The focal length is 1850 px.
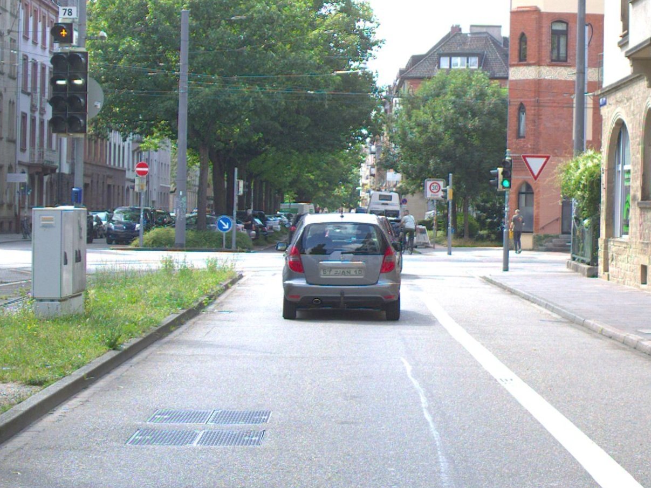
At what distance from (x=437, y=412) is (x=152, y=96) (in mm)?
65432

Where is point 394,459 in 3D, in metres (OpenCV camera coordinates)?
(0.44, 1.36, 11.77)

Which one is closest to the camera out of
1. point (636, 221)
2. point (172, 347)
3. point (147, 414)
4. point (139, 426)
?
point (139, 426)

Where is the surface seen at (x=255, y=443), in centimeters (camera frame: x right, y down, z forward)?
(-47, 135, 1258)

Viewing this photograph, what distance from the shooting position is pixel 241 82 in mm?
79358

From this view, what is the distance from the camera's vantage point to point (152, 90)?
254 ft

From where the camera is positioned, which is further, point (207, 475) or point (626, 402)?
point (626, 402)

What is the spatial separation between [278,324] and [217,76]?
5182 centimetres

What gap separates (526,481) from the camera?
1091cm

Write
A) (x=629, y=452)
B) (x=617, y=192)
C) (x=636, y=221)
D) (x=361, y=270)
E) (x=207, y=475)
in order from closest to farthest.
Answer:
1. (x=207, y=475)
2. (x=629, y=452)
3. (x=361, y=270)
4. (x=636, y=221)
5. (x=617, y=192)

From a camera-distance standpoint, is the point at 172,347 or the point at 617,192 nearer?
the point at 172,347

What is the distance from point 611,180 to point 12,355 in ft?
101

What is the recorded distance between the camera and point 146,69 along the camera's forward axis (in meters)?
76.0

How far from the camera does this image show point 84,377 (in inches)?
632

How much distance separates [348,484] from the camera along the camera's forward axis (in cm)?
1064

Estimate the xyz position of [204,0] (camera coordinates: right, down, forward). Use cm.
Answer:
(-502, -1007, 7690)

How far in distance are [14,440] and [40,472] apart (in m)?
1.30

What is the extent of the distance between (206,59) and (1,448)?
6575cm

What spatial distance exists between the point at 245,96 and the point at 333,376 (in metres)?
58.9

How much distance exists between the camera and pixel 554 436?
13123mm

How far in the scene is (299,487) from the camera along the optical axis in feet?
34.3

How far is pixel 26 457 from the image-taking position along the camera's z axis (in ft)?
38.1

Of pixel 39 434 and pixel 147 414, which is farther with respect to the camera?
pixel 147 414
